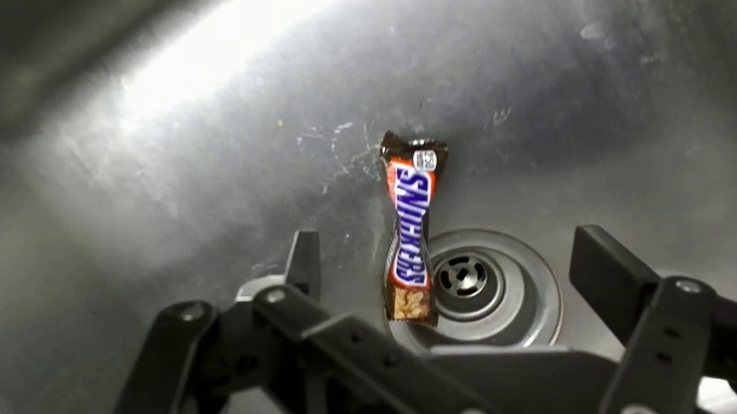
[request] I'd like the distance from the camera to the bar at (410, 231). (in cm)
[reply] 27.1
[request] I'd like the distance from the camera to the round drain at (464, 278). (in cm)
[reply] 31.0
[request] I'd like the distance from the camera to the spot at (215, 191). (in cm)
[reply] 29.3
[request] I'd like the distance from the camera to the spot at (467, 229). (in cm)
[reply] 29.4
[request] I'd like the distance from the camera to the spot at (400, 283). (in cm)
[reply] 28.5
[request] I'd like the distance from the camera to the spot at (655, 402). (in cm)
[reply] 7.4
